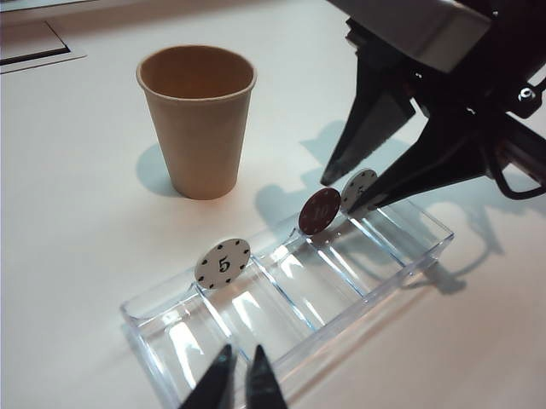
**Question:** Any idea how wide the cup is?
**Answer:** approximately 6.4 centimeters

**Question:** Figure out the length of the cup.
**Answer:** approximately 10.5 centimeters

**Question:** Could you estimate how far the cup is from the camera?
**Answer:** approximately 28.5 centimeters

